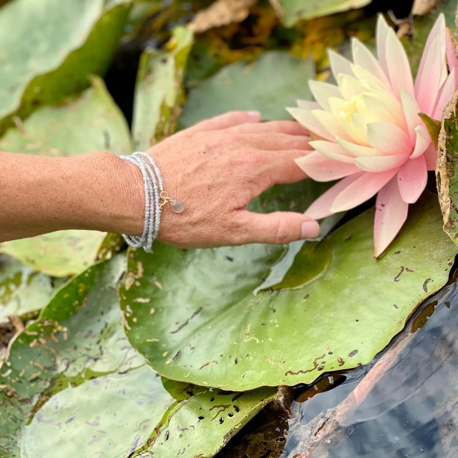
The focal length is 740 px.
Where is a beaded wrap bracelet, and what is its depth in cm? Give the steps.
Pixel: (150, 200)
Opposite edges: (148, 155), (150, 252)
Apparent size = √((150 − 148)² + (252 − 155)²) = 97 px
Physical size ≈ 6.3 cm
Distance = focal length × physical size / apparent size = 740 × 6.3 / 97 = 48.1 cm
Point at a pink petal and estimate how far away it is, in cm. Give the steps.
Pixel: (426, 52)
Opposite edges: (416, 97), (443, 15)
Apparent size = √((443 − 416)² + (97 − 15)²) = 86 px
Physical size ≈ 5.5 cm
Distance = focal length × physical size / apparent size = 740 × 5.5 / 86 = 47.3 cm
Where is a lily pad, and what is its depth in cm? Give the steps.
Pixel: (250, 89)
Opposite edges: (184, 107), (314, 70)
Apparent size = √((314 − 184)² + (107 − 70)²) = 135 px
Physical size ≈ 11.7 cm
Distance = focal length × physical size / apparent size = 740 × 11.7 / 135 = 64.1 cm
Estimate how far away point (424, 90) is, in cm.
46.7
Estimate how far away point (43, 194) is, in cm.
45.8
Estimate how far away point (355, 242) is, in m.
0.488
